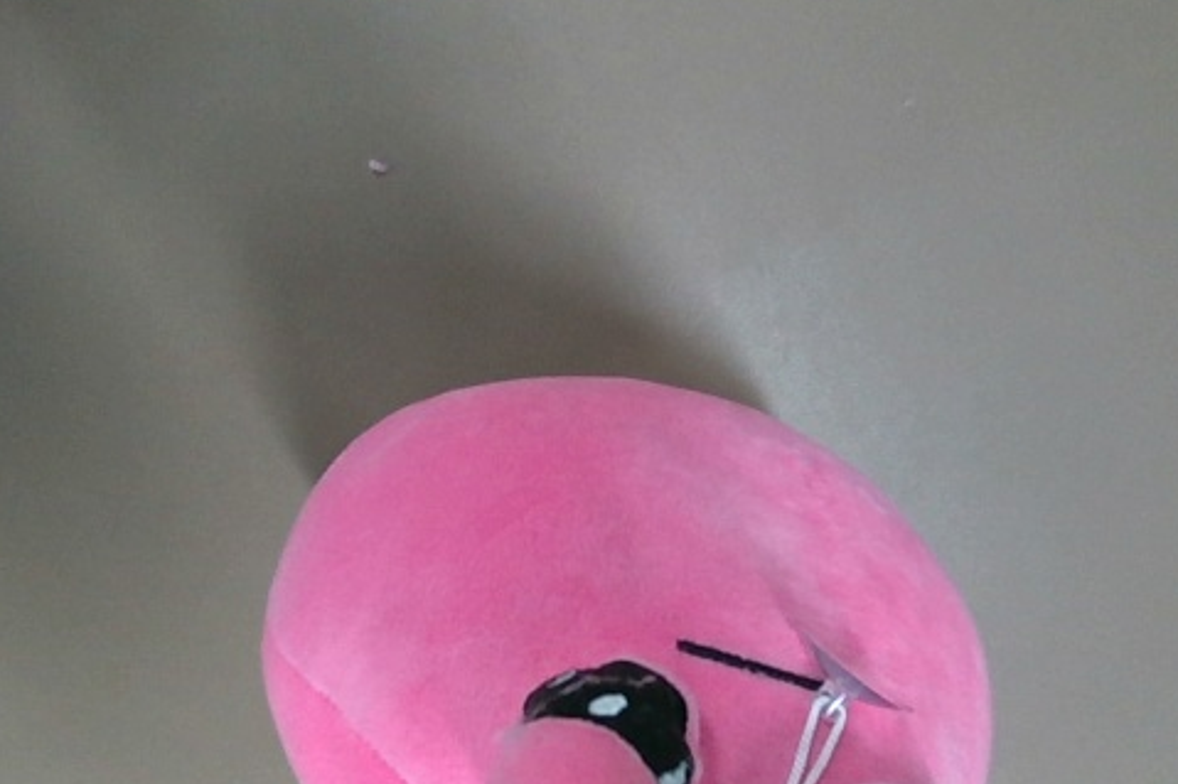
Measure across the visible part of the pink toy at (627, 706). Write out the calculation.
True span ≈ 20.7 cm
Endpoints: (297, 772), (975, 638)
Span in the image = √((975 - 297)² + (772 - 638)²) = 691 px
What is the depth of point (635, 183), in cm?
36.8
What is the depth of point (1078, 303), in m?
0.384
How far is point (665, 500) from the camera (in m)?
0.253
